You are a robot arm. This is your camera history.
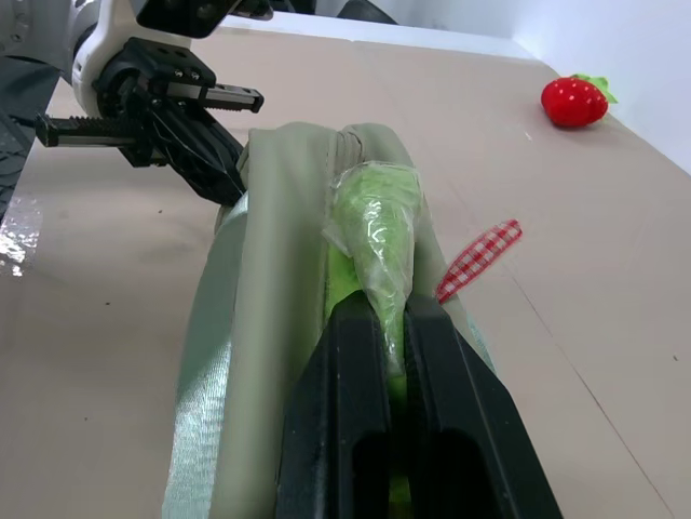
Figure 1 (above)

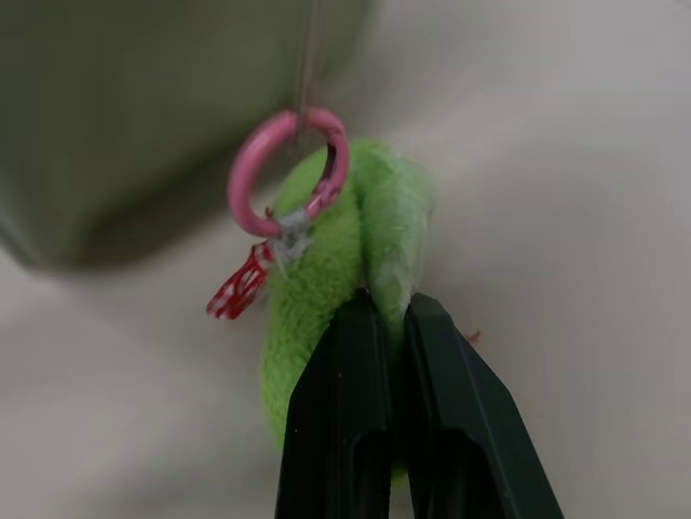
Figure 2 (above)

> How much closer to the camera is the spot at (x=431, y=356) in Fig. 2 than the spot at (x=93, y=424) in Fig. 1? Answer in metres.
0.156 meters
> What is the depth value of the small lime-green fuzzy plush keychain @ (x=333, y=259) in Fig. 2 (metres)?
0.086 meters
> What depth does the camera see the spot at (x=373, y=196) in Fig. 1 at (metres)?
0.102 meters
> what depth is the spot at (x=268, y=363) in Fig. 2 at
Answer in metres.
0.085 meters
